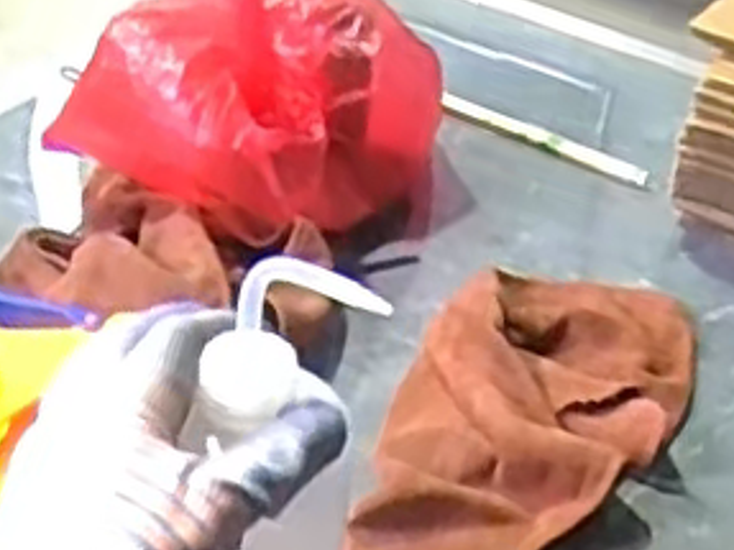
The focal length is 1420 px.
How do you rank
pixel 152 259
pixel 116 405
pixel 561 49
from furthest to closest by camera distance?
pixel 561 49, pixel 152 259, pixel 116 405

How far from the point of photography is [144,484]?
0.410 metres

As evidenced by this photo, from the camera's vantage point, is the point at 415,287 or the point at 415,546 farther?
the point at 415,287

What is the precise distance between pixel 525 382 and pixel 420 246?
14.6 cm

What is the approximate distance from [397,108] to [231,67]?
11.1 centimetres

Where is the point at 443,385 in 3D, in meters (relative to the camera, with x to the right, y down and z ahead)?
(0.037, 0.053, 0.682)

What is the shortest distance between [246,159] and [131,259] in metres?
0.077

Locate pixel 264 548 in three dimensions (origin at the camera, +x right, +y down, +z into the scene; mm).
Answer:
(-39, 104, 539)

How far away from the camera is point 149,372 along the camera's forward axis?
448mm

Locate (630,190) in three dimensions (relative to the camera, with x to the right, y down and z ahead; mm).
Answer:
(161, -52, 866)

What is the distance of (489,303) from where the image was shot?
2.307 ft

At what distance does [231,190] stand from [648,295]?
0.232m

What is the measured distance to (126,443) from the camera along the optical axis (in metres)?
0.418

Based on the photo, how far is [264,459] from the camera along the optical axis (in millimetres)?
433

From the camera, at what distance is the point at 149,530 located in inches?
15.78

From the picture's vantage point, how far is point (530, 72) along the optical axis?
1056mm

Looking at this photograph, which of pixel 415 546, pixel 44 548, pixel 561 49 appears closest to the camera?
pixel 44 548

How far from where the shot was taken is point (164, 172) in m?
0.741

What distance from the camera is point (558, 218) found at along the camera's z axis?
0.850m

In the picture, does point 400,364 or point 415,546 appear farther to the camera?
point 400,364

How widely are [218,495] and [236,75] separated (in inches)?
14.85

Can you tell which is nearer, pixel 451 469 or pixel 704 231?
pixel 451 469

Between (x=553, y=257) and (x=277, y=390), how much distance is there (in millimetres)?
389
